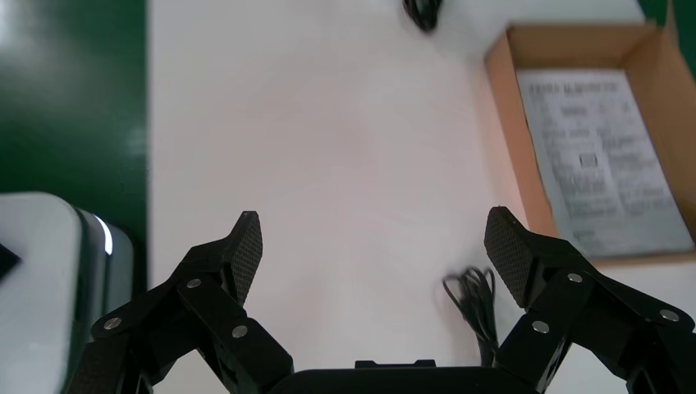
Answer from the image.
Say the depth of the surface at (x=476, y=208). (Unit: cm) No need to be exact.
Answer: 35
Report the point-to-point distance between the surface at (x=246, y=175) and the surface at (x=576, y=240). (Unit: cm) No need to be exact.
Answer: 32
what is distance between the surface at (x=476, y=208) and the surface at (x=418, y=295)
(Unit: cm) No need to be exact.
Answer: 11
